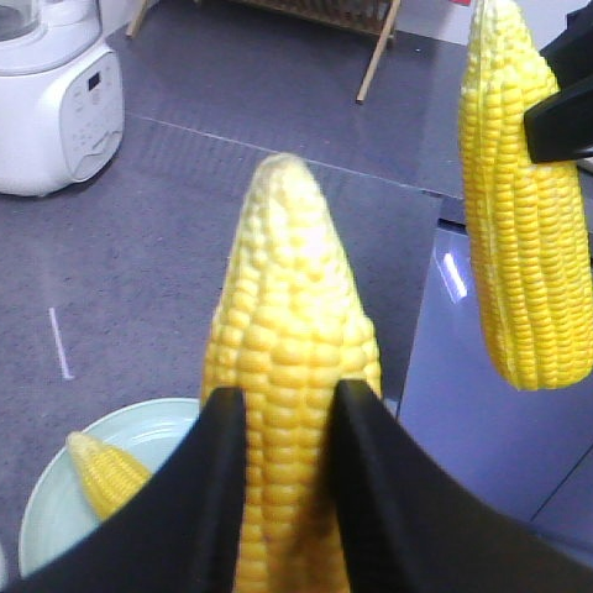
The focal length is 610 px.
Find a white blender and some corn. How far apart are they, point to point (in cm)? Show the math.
White blender: at (16, 105), depth: about 58.0 cm
Corn: at (290, 332), depth: about 11.1 cm
Gap across the image: about 30.9 cm
Depth gap = 58.0 - 11.1 = 46.9 cm
Straight-line distance = sqrt(gap across the image^2 + depth gap^2) = sqrt(30.9^2 + 46.9^2) = 56.2 cm
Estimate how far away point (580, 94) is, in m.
0.243
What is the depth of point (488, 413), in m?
1.102
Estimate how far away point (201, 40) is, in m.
1.003
